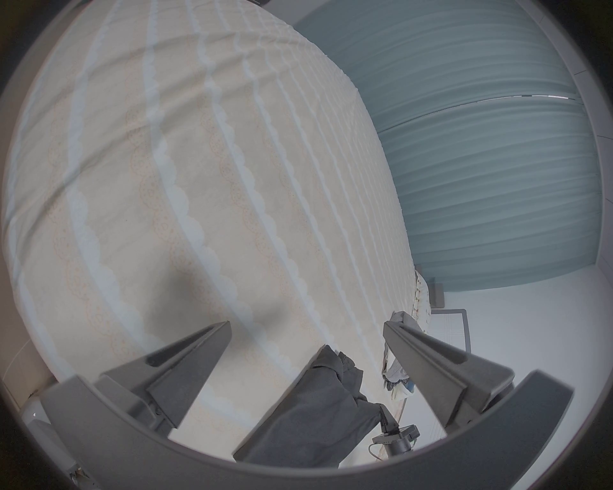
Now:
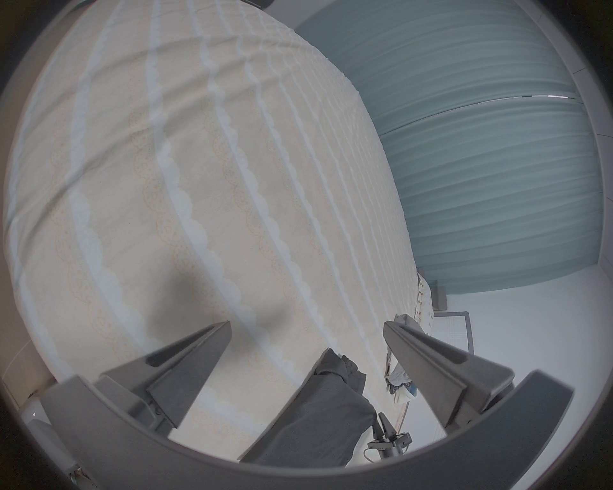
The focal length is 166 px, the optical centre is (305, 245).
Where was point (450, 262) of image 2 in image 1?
[447, 259]
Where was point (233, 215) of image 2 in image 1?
[230, 212]
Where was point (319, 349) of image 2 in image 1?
[315, 345]
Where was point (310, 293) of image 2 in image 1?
[307, 290]
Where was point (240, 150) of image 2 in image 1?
[237, 147]
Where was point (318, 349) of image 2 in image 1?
[315, 345]
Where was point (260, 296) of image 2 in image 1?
[256, 292]
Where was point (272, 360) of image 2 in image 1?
[269, 356]
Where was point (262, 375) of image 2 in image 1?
[259, 371]
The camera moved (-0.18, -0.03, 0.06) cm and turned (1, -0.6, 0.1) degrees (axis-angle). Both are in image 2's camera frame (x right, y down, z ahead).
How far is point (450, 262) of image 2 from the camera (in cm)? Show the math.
Same point in image 1: (447, 259)
Lens distortion: too large to triangulate
Estimated depth ≈ 129.9 cm
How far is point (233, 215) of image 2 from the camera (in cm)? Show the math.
Same point in image 1: (230, 212)
Lens distortion: small
Corrected for the turn = (230, 212) rotated by (-1, 0.6, -0.1) degrees = (232, 215)
Shift in x = 232 - 233 = -1 px, too small to triangulate
Estimated depth ≈ 15.2 cm
